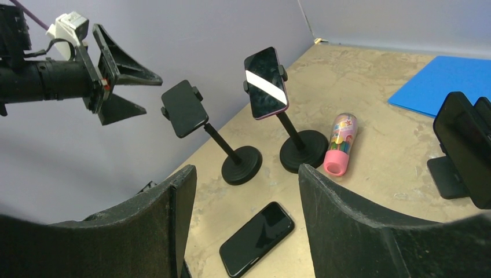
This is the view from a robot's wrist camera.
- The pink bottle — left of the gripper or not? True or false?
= False
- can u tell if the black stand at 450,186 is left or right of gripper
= right
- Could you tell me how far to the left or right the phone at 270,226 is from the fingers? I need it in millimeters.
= right: 39
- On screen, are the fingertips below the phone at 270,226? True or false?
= False
